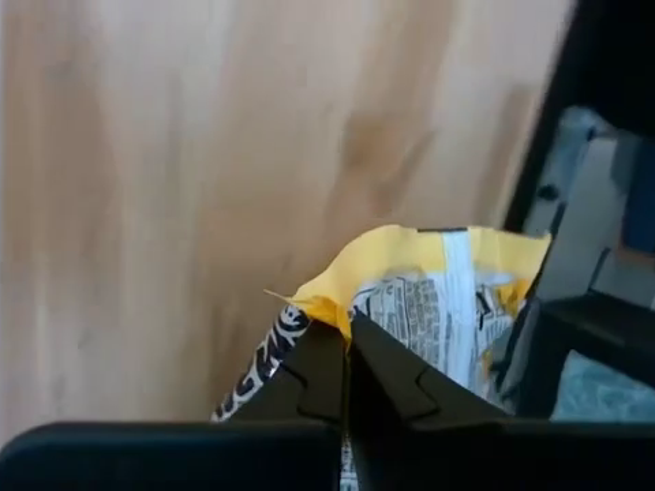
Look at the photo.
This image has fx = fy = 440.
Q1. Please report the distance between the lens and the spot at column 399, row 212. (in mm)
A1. The distance between the lens and the spot at column 399, row 212 is 166 millimetres.

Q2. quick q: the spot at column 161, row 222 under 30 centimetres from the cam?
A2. yes

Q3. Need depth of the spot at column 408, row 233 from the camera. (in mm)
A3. The distance from the camera to the spot at column 408, row 233 is 117 millimetres.

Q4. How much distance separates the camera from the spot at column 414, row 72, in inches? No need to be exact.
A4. The camera is separated from the spot at column 414, row 72 by 6 inches.

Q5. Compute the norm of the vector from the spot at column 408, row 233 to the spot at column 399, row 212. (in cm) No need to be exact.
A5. The distance separating the spot at column 408, row 233 and the spot at column 399, row 212 is roughly 5 centimetres.

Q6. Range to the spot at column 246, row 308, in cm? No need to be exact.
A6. From where the picture was taken, the spot at column 246, row 308 is about 14 centimetres away.

